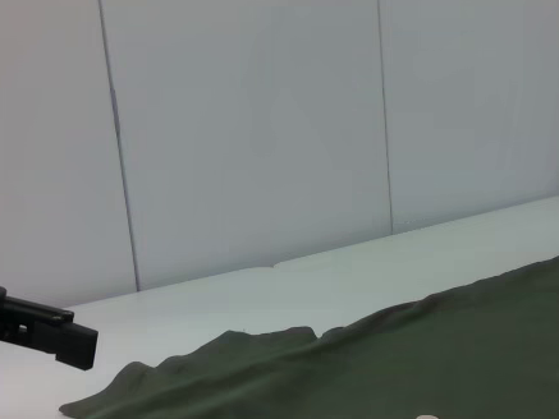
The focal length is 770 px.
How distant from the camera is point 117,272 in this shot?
89.1 cm

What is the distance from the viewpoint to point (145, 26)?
0.895 m

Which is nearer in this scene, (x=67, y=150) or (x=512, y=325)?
(x=512, y=325)

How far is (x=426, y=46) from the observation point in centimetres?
110.4

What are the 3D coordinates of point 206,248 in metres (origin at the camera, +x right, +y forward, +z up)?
(-0.089, 0.947, -0.048)

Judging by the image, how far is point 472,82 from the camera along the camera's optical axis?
1152mm

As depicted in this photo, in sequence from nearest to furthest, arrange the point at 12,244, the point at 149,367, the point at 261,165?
the point at 149,367
the point at 12,244
the point at 261,165

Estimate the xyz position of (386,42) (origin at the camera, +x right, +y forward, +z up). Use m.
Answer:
(0.148, 1.069, 0.229)

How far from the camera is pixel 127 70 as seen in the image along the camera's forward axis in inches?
34.92

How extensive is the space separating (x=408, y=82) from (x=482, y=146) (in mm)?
171

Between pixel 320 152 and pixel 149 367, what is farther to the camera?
pixel 320 152

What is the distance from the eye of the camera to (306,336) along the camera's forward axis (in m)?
0.641

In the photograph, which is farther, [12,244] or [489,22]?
[489,22]

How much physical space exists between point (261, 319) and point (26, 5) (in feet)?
1.356

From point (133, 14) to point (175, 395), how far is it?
512 mm

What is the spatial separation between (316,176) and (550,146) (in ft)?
1.481

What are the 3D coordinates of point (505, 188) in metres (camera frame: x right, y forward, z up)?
(0.355, 1.202, 0.033)

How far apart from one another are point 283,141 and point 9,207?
0.340 meters

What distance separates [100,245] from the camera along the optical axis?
0.880 meters

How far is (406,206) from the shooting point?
1105 millimetres

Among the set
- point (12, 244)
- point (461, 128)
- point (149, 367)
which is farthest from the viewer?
point (461, 128)

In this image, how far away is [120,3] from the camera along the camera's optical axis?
0.880 meters

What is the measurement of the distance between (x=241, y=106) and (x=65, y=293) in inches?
11.94
